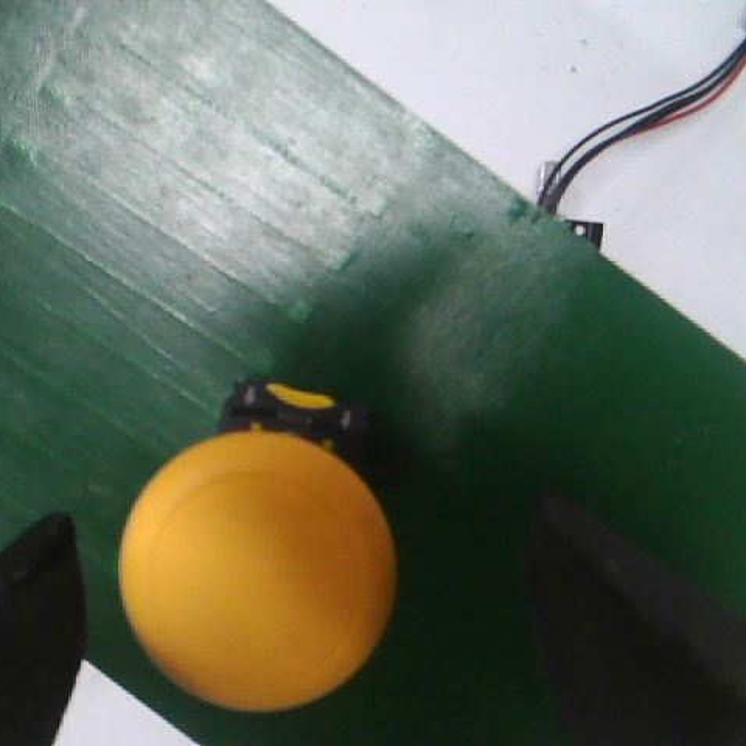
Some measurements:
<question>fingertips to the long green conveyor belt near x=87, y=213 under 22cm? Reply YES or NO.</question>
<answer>YES</answer>
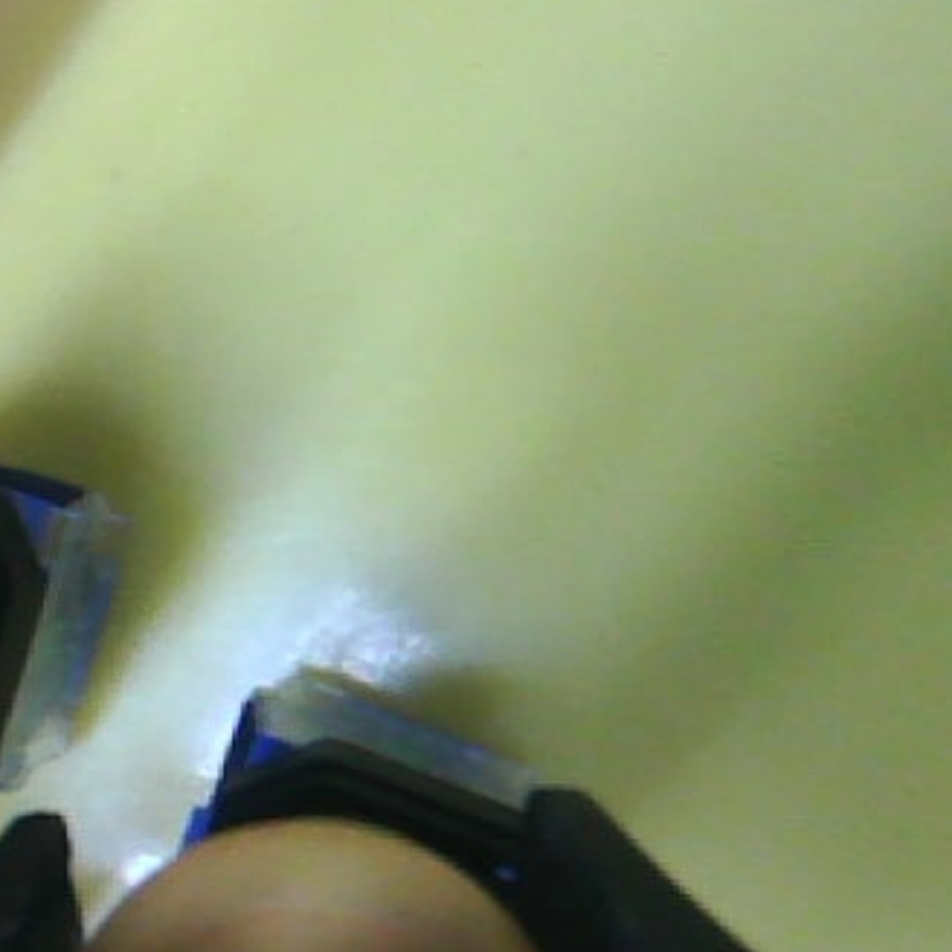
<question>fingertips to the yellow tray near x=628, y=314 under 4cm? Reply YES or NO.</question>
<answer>NO</answer>
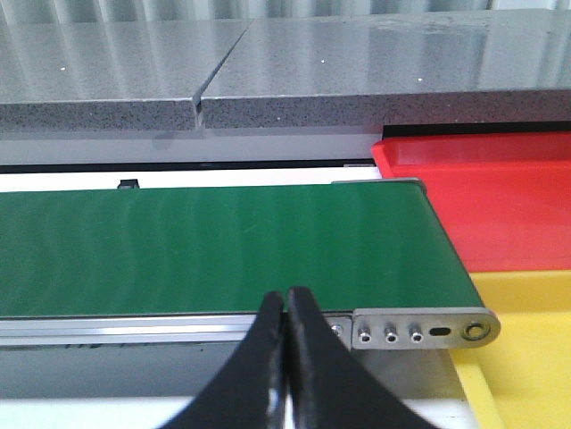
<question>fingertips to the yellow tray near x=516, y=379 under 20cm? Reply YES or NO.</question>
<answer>NO</answer>
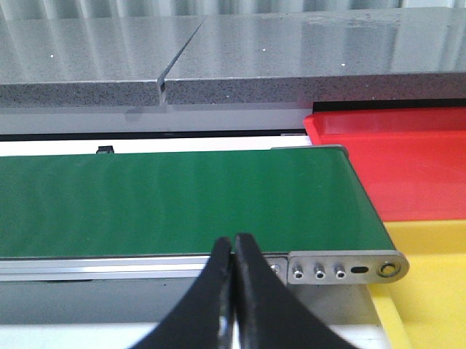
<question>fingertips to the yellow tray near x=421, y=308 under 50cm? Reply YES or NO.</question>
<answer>YES</answer>
